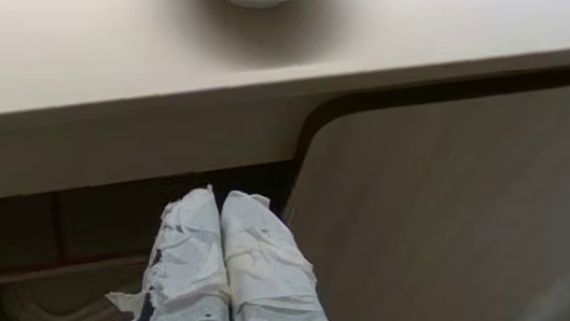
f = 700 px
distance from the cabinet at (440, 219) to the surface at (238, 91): 12.1 in
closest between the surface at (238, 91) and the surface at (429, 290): the surface at (238, 91)
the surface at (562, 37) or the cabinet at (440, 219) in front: the surface at (562, 37)
